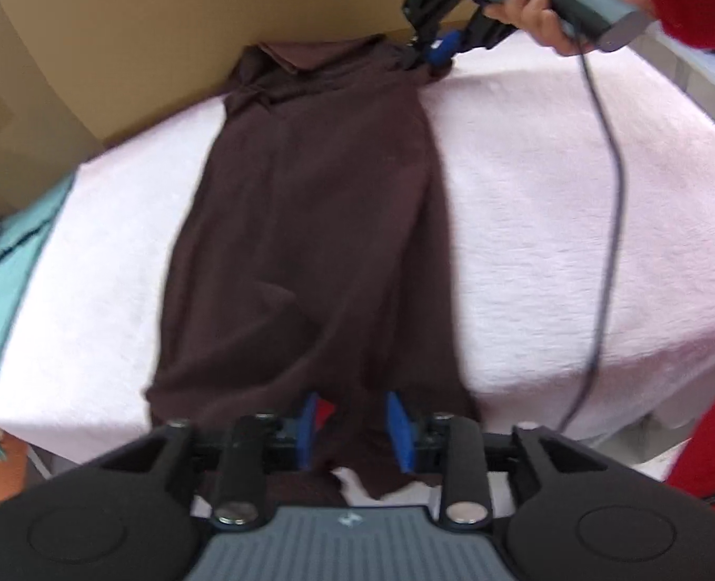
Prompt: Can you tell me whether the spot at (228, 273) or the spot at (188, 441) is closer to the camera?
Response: spot at (188, 441)

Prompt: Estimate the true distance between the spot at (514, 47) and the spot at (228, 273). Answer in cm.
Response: 35.6

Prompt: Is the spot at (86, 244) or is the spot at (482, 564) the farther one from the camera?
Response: spot at (86, 244)

